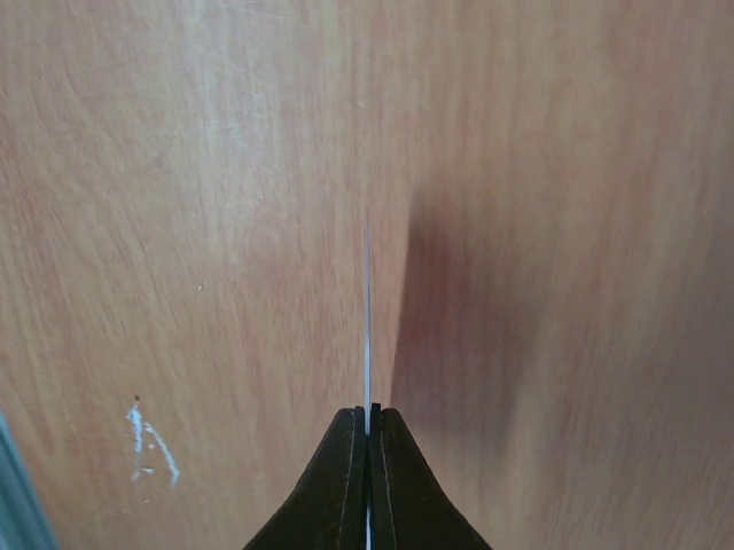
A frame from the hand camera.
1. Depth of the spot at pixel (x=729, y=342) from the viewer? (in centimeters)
12.8
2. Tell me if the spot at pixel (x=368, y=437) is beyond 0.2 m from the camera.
No
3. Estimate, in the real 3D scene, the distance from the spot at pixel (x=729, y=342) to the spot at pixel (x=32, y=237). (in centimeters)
23.2
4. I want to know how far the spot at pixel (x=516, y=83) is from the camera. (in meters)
0.113
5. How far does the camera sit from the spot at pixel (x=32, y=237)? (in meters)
0.164
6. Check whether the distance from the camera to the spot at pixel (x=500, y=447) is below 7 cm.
No
